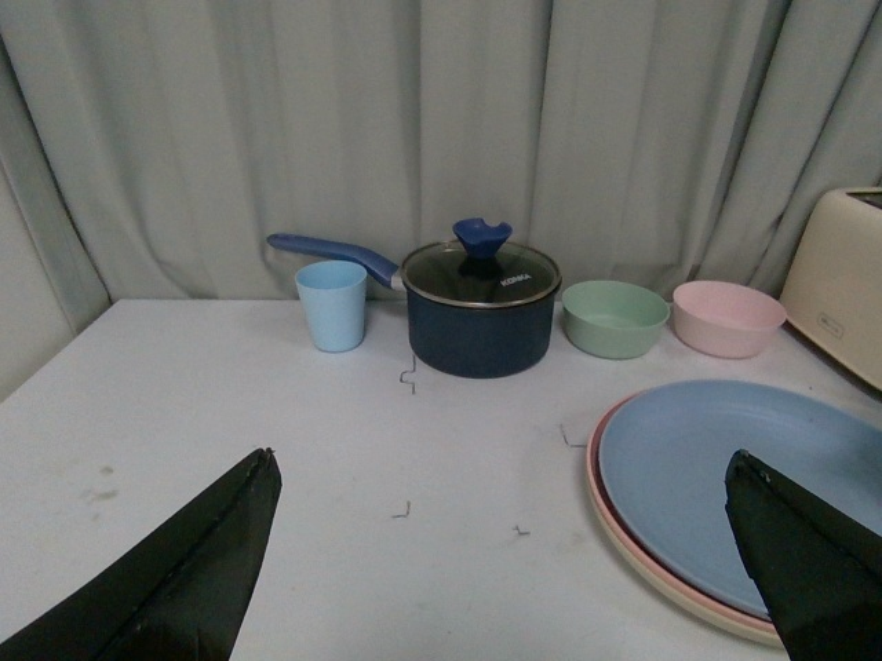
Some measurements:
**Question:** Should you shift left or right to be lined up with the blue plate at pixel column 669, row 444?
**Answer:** Right

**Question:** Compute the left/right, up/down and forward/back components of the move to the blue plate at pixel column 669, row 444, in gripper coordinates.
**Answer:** Right 0.187 m, then down 0.243 m, then forward 0.282 m

